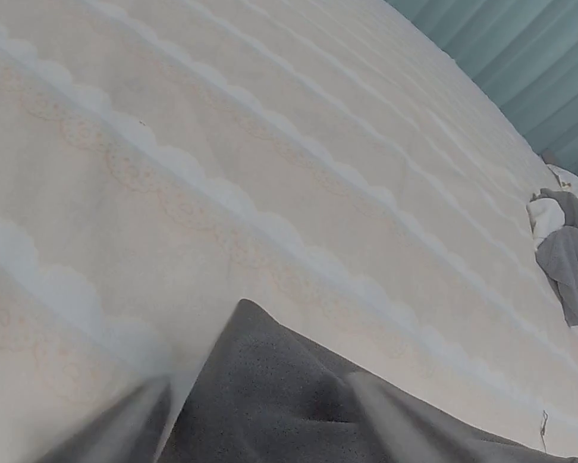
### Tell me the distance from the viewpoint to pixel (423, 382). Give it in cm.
About 14.9 cm from the camera.

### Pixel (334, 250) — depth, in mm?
159 mm, roughly.

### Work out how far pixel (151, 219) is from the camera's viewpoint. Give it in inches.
Somewhere near 4.5 in.

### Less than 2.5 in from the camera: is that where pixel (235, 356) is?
No

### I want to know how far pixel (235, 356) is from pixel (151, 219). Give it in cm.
About 6.2 cm.

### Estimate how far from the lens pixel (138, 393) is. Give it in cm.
It's about 8.2 cm away.

